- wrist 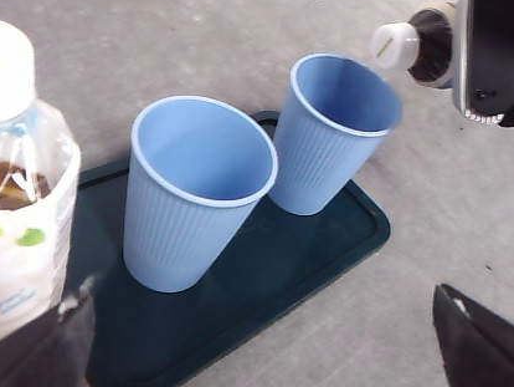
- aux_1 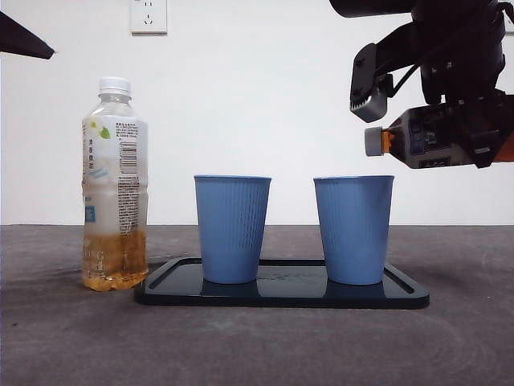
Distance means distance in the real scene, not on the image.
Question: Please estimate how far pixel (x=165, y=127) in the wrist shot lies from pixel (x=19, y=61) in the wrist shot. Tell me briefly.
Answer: That's roughly 16.5 centimetres.

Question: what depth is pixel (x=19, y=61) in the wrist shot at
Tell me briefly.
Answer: It's roughly 16.9 centimetres from the lens.

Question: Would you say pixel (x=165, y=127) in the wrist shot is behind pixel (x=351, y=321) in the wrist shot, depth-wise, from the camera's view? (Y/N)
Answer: N

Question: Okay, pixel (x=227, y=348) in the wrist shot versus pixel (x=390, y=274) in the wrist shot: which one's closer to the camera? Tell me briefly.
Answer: Pixel (x=227, y=348) in the wrist shot is closest.

